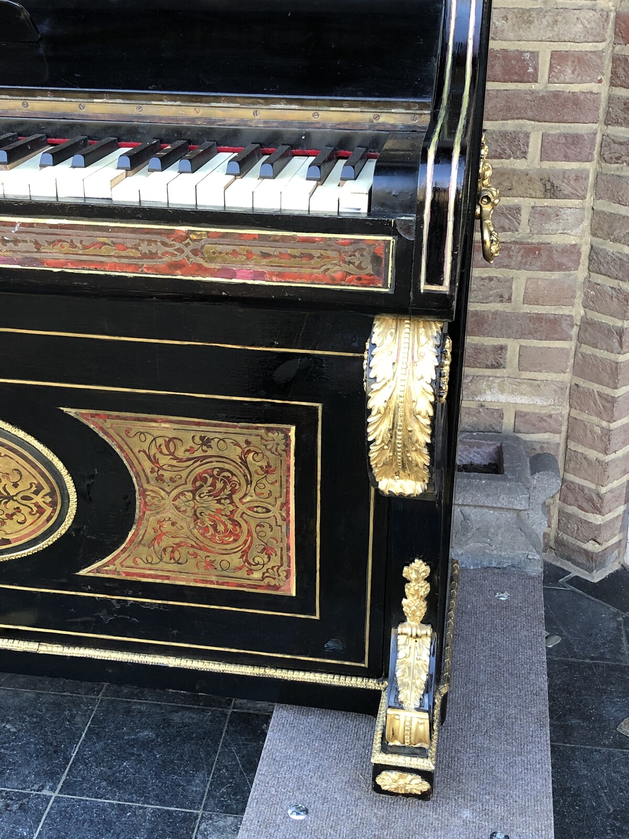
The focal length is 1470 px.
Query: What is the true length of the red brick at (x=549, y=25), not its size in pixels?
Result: 0.20 meters
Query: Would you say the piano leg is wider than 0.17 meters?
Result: no
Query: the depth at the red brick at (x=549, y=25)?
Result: 2.54 meters
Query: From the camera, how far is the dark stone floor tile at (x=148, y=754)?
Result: 2.36 meters
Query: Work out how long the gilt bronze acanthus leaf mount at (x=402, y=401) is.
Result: 0.23 meters
